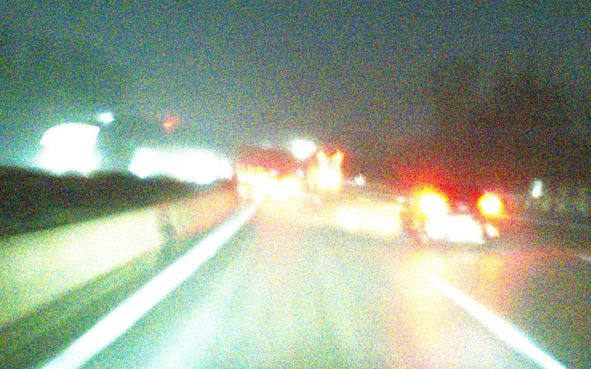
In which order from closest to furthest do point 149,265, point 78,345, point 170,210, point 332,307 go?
point 78,345 → point 332,307 → point 149,265 → point 170,210

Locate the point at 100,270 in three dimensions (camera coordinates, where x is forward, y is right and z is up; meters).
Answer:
(9.36, -2.91, -1.23)

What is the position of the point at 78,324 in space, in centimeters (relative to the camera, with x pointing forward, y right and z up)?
(634, -218, -134)

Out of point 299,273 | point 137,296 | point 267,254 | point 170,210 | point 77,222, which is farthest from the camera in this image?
point 170,210

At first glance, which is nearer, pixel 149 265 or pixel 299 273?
pixel 299 273

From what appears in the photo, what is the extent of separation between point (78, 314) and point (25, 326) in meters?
0.53

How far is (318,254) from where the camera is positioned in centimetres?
1219

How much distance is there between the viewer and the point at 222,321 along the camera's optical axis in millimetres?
6508

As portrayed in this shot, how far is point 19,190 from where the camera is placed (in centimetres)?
931

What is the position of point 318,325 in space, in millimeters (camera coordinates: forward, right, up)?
(6371, 239, -1376)

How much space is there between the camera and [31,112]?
70.9m

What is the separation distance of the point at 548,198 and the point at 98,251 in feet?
87.1

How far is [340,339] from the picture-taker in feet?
19.1

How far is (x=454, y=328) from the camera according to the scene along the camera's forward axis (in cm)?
627

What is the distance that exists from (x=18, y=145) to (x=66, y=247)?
68.5m

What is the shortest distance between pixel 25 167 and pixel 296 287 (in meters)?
5.62

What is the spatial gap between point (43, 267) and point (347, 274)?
14.2 ft

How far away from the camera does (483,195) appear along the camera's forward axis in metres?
12.2

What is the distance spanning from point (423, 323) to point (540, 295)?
238cm

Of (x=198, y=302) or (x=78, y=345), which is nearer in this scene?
(x=78, y=345)

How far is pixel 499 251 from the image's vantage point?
12187 millimetres

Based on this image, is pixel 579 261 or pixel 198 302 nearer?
pixel 198 302

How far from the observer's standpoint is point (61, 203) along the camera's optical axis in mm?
9772
